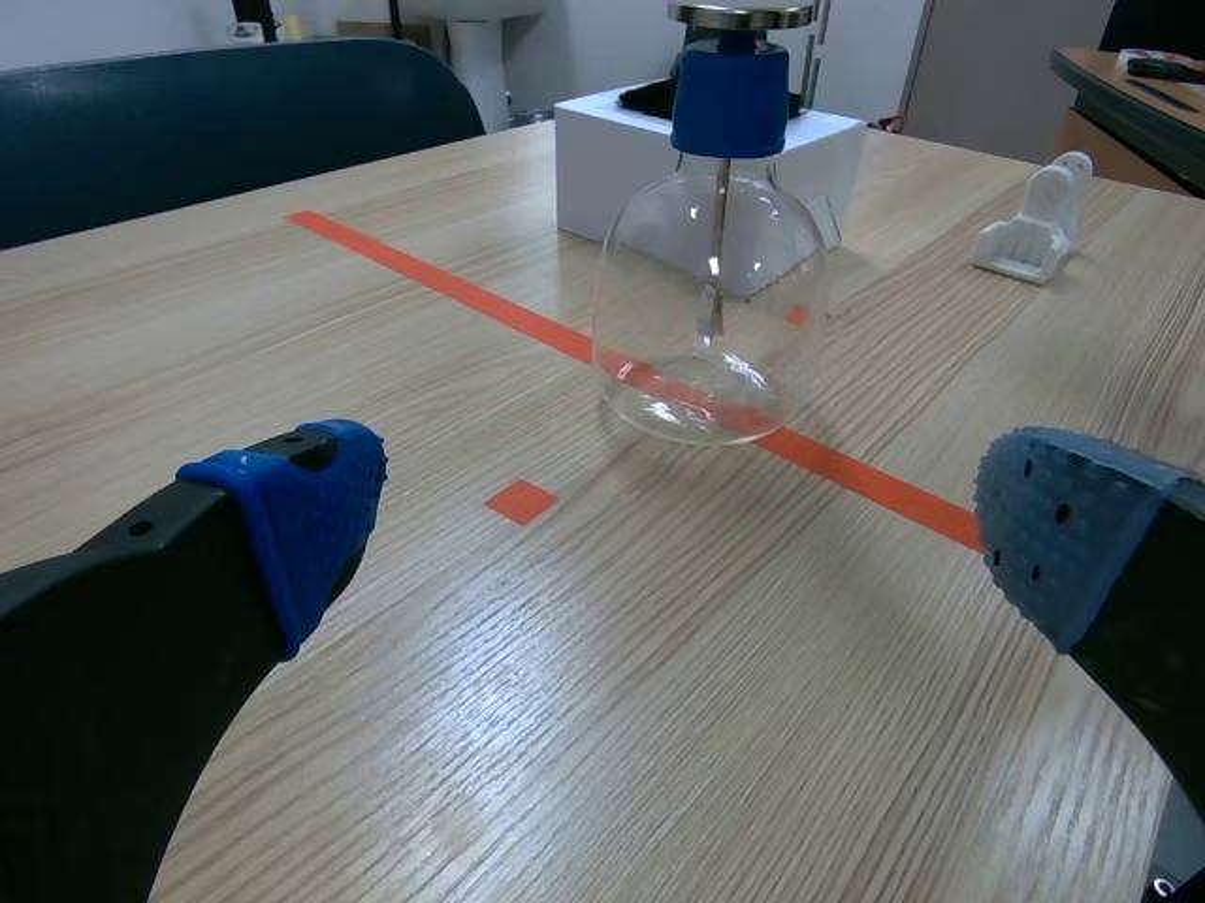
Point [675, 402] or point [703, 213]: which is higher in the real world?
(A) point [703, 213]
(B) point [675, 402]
A
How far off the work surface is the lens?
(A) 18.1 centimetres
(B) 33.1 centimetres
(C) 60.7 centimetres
A
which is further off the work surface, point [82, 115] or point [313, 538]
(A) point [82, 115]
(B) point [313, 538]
B
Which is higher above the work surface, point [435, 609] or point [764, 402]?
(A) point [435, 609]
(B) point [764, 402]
B
